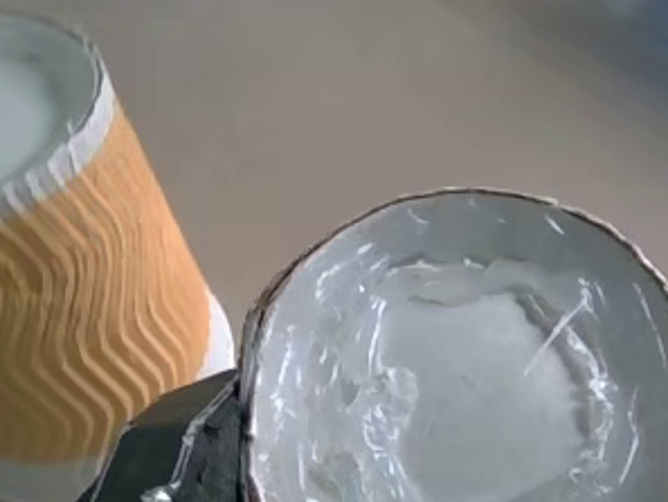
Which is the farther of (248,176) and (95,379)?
(248,176)

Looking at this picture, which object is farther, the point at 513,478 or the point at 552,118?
the point at 552,118

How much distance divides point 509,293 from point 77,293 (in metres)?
0.09

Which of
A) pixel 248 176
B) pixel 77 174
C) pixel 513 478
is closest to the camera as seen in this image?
pixel 513 478

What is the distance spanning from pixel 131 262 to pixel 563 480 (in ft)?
0.34

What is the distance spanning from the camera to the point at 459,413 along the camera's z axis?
0.306 feet

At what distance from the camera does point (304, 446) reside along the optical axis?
92 millimetres

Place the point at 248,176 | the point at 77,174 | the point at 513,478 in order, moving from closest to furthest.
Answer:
the point at 513,478, the point at 77,174, the point at 248,176

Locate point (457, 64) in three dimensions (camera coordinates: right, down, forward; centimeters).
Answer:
(3.9, -5.9, 28.2)

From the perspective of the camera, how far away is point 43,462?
0.600 feet

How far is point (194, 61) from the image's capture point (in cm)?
28.8

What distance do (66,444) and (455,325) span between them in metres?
0.11

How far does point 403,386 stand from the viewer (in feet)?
0.31

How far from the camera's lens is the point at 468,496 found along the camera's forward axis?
8.8cm

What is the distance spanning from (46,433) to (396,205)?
104 mm

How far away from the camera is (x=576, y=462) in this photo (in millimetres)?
88

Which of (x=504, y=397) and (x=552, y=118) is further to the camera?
(x=552, y=118)

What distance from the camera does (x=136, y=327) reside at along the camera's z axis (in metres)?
0.17

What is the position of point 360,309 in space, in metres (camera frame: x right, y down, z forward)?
(0.003, 0.007, 0.101)

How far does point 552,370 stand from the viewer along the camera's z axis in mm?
94

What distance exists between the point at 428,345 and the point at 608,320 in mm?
20

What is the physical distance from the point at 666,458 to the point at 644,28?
9.24 inches

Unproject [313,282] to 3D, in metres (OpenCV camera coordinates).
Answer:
(-0.002, 0.004, 0.102)
